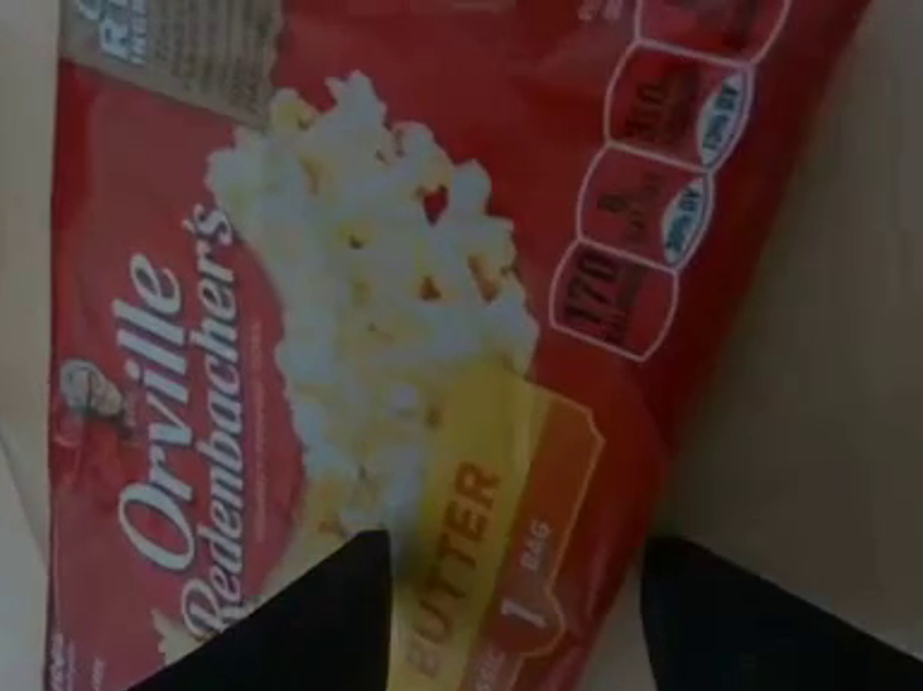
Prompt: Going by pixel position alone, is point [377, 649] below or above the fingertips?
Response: below

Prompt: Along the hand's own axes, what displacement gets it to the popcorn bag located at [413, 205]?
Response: 16 mm left; 50 mm up; 6 mm forward

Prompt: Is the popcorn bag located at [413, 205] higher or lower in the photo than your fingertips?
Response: higher

